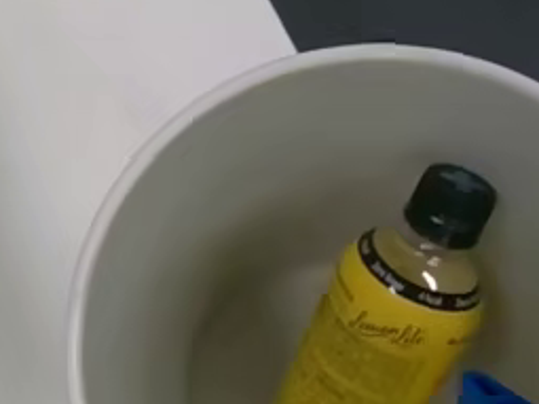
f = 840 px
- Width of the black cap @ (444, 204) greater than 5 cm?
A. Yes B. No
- B
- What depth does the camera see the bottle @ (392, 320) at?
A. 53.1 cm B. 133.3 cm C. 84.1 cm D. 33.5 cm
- D
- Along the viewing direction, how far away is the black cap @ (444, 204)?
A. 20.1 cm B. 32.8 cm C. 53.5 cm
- B
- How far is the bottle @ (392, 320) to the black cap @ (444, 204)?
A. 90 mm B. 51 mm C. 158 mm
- B
